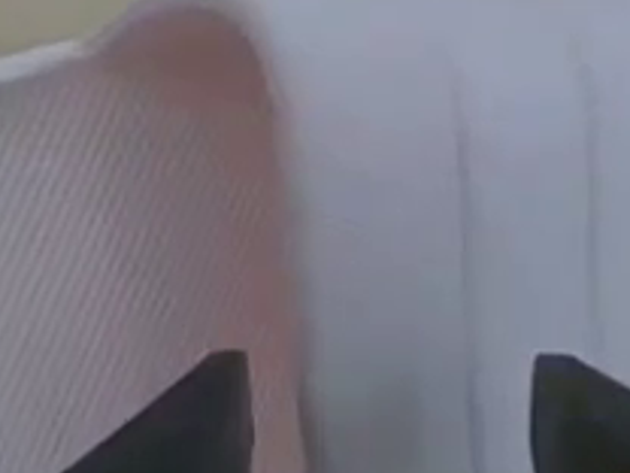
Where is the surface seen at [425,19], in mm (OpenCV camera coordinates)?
(13, -25, 115)

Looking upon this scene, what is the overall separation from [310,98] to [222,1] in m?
0.02

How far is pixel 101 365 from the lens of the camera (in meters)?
0.15

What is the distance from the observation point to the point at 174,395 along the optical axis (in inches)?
3.47

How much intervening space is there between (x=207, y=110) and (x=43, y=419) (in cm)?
5.3

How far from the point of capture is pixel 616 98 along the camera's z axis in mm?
129

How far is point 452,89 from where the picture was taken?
115mm

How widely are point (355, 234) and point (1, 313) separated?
0.209 ft

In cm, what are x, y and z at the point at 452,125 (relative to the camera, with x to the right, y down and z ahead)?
(1.6, -1.3, 11.4)

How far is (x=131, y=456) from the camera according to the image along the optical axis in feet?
0.24

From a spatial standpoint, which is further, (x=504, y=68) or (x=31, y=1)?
(x=31, y=1)

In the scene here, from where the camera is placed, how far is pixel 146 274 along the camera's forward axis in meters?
0.15

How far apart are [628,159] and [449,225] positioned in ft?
0.10

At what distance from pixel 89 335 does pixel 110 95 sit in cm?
3.6

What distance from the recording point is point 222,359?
3.77 inches

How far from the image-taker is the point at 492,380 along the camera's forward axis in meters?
0.12

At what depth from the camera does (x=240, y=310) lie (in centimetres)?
15.3

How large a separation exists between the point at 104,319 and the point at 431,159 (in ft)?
0.20

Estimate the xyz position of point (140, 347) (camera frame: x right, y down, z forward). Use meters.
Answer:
(-0.027, 0.017, 0.152)
